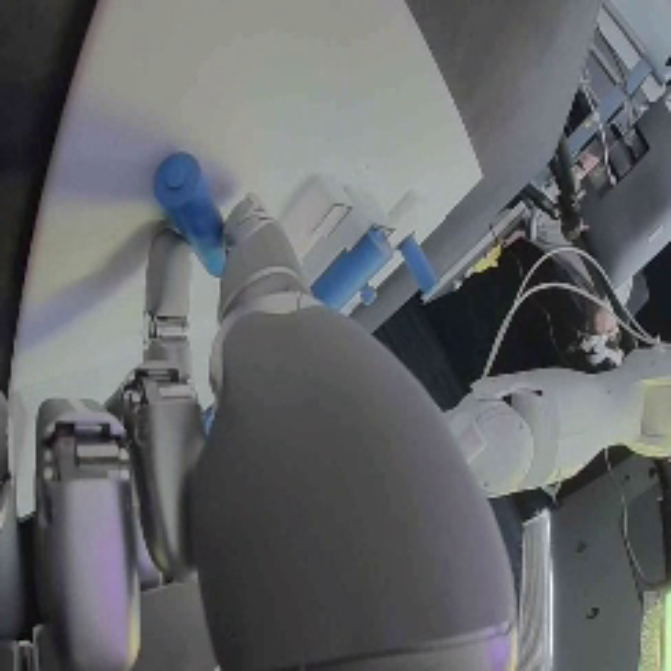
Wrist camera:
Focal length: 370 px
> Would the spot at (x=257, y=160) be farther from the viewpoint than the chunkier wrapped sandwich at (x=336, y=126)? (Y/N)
The camera can't see the chunkier wrapped sandwich from here.
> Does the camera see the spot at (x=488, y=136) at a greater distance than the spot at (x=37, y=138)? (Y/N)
Y
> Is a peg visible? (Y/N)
Y
